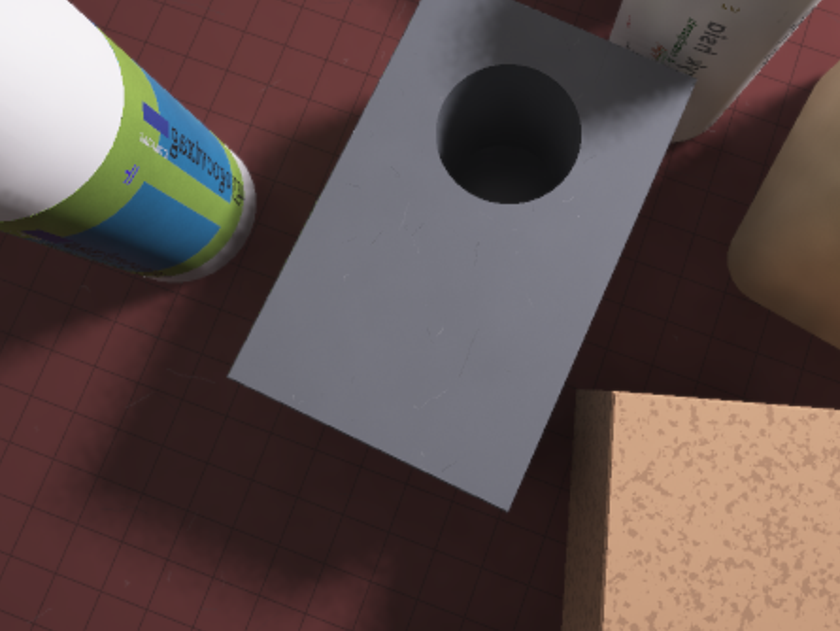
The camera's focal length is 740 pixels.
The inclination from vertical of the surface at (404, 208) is 90 degrees.
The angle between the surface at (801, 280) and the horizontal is 90 degrees.
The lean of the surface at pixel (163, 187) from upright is 0 degrees.
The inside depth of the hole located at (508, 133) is 7.6 cm.
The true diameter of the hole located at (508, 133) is 4.3 cm.
